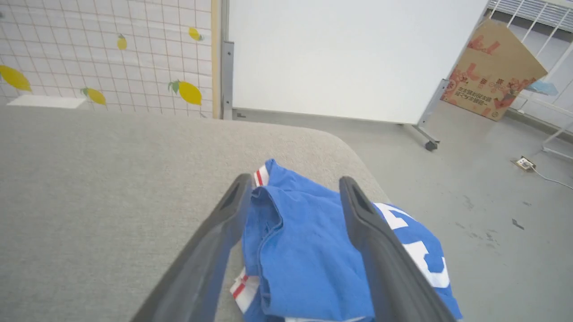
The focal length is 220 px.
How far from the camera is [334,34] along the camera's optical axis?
83.8 cm

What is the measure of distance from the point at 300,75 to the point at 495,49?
1.561 meters

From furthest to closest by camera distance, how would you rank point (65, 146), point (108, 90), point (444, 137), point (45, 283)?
point (444, 137)
point (108, 90)
point (65, 146)
point (45, 283)

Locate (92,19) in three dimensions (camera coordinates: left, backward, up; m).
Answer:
(0.540, -0.582, 0.395)

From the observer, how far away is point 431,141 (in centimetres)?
108.0

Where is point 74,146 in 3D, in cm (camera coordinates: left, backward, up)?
(25.1, -25.2, 1.7)

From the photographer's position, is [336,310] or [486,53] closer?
[336,310]

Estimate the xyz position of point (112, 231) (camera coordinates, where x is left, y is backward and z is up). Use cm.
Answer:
(15.4, -19.1, -6.4)

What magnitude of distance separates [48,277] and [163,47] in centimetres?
68.6

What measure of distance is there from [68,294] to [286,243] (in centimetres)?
16.3

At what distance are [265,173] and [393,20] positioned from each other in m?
0.908

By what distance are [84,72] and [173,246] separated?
31.02 inches

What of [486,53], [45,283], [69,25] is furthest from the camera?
[486,53]

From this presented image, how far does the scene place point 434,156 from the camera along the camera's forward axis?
1067 mm

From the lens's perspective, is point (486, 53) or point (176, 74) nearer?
point (176, 74)

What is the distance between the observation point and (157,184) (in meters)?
0.241

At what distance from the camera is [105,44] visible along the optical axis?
625mm

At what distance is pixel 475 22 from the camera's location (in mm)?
877

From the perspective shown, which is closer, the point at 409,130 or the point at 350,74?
the point at 350,74

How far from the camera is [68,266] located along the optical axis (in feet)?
0.535

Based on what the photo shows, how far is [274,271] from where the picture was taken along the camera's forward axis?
0.152 meters

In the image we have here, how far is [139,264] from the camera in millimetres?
177

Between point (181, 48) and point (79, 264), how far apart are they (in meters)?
0.672
